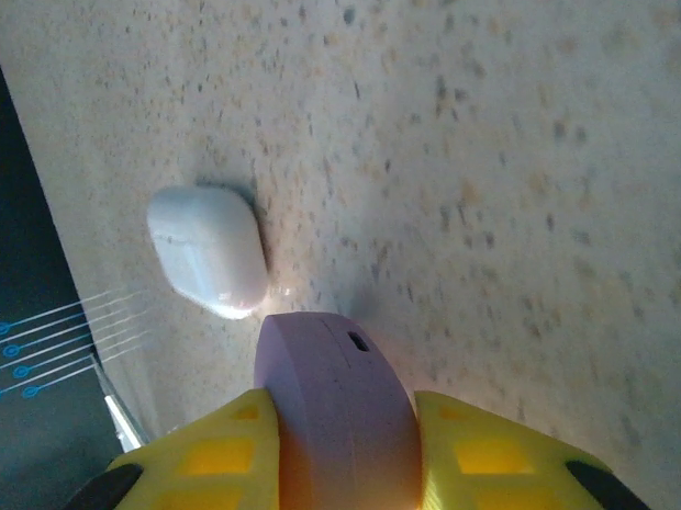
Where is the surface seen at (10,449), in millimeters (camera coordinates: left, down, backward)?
(476, 281, -618)

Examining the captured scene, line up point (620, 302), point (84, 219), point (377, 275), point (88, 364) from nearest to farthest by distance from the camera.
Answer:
point (620, 302)
point (377, 275)
point (84, 219)
point (88, 364)

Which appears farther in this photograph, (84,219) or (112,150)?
(84,219)

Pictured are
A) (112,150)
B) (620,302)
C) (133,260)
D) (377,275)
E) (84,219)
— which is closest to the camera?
(620,302)

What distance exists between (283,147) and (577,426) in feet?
0.312

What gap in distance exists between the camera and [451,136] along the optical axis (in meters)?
0.079

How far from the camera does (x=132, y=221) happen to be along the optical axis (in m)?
0.256

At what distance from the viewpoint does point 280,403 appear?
82mm

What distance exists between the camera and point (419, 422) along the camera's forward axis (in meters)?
0.076

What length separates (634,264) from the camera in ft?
0.207

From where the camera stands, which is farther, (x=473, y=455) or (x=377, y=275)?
(x=377, y=275)

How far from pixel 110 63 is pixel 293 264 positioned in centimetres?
14.7

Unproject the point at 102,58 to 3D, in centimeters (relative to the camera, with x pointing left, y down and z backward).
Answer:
(11.4, -9.4, -20.6)

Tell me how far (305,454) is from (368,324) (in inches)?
2.03

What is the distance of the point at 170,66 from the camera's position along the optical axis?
0.511 feet

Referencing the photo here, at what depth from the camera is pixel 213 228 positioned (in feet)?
0.428

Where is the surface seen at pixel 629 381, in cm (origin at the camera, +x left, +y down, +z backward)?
(-4.7, 2.1, -6.9)

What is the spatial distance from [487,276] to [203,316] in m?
0.164

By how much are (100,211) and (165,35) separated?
199mm

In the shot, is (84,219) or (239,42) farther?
(84,219)

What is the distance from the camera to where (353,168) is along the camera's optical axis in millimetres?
101

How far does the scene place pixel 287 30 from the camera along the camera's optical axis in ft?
0.339

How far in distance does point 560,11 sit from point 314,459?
76 millimetres
